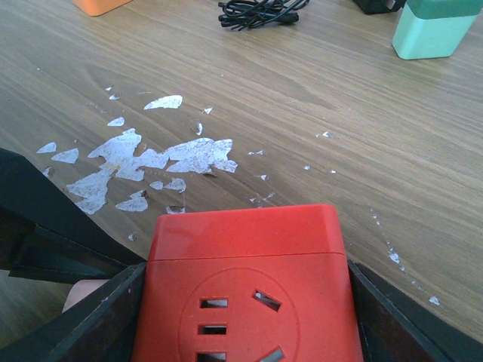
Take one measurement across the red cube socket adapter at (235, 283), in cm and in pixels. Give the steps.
Physical span ≈ 5.7 cm
Opposite edges: (145, 283), (349, 283)
Span in pixels = 349 - 145 = 204 px
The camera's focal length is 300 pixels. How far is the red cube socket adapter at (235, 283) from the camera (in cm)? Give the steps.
Depth = focal length * physical span / span in pixels = 300 * 5.7 / 204 = 8.4 cm
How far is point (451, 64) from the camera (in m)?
0.214
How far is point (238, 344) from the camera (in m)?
0.073
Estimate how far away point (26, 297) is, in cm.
14.2
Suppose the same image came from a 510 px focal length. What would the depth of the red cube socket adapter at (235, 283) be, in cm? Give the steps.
Depth = focal length * physical span / span in pixels = 510 * 5.7 / 204 = 14.2 cm
